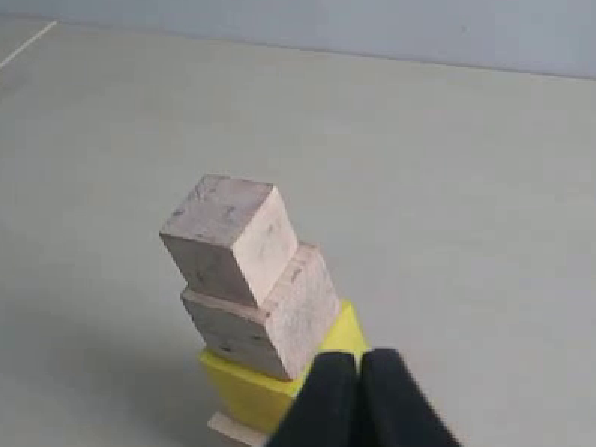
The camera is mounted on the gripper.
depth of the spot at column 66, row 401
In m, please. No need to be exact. About 0.57 m.
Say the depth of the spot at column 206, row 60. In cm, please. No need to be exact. About 87 cm.
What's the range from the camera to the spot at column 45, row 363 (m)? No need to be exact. About 0.60 m.
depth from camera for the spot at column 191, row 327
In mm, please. About 584 mm.
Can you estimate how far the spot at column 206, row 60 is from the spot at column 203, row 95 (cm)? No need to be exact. About 7 cm.
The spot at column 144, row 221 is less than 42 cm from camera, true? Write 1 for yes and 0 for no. 0
